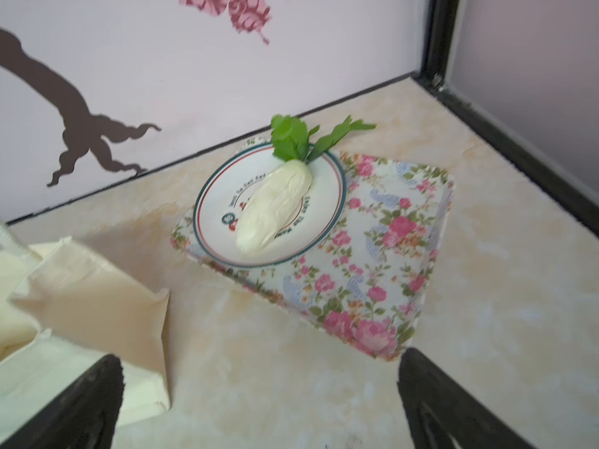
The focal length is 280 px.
Measured across, the white radish near x=272, y=207 comes to 5 centimetres.
The floral tray near x=356, y=284 has a depth from the camera of 28 centimetres.
Physically, the white radish near x=272, y=207 is about 13 centimetres in length.
Relative to the camera, the plate near x=227, y=191 sits at a depth of 41 centimetres.
